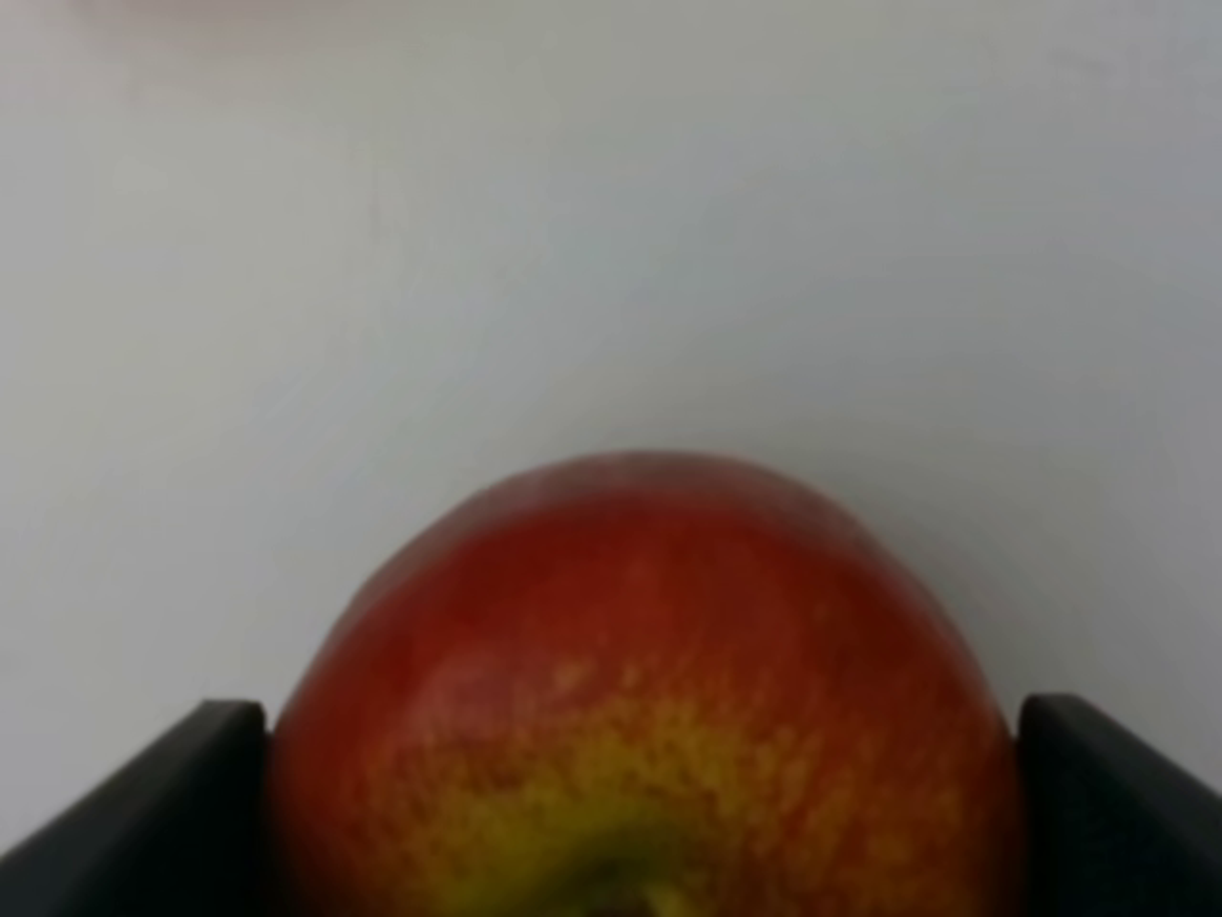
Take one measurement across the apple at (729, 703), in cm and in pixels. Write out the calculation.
Real size ≈ 6.3 cm
Edges: (300, 703), (980, 703)
Size in the image = 980 − 300 = 680 px
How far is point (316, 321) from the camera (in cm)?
16.6
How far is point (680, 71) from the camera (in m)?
0.161
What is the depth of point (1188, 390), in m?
0.160
